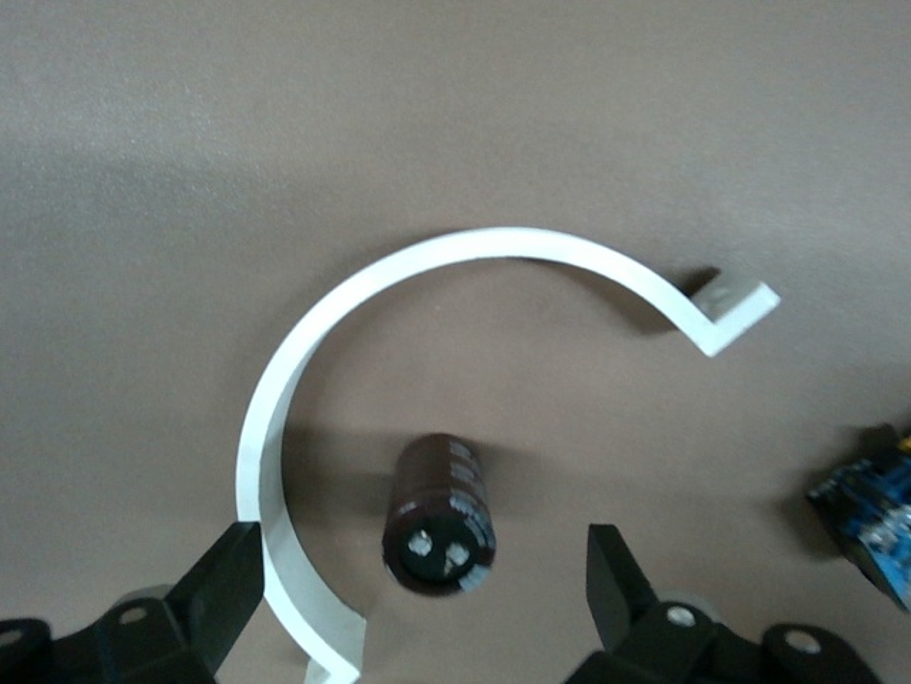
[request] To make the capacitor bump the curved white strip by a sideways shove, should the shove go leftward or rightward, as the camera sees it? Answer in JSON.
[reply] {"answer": "rightward"}
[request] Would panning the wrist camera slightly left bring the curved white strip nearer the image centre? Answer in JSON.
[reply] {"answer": "no"}
